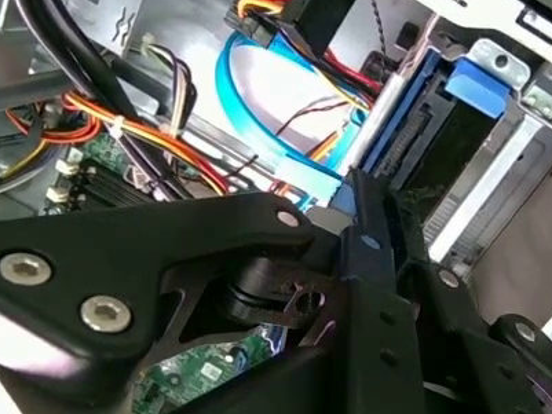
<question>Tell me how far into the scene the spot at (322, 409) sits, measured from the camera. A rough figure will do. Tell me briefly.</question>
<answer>0.08 meters, roughly.</answer>
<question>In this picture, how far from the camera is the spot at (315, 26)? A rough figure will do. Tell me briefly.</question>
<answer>Around 0.13 meters.</answer>
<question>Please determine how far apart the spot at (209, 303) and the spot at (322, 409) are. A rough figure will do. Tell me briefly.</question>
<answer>~0.04 meters</answer>
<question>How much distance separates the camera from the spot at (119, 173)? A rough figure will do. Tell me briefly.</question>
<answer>Close to 0.35 meters.</answer>
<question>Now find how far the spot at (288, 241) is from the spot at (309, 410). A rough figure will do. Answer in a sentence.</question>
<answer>That's roughly 0.04 meters.</answer>
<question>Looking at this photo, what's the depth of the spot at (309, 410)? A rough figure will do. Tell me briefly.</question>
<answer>About 0.07 meters.</answer>
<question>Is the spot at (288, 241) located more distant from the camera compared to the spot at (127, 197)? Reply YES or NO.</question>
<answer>NO.</answer>
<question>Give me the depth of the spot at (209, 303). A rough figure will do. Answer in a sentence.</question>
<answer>The camera is 0.11 meters from the spot at (209, 303).</answer>
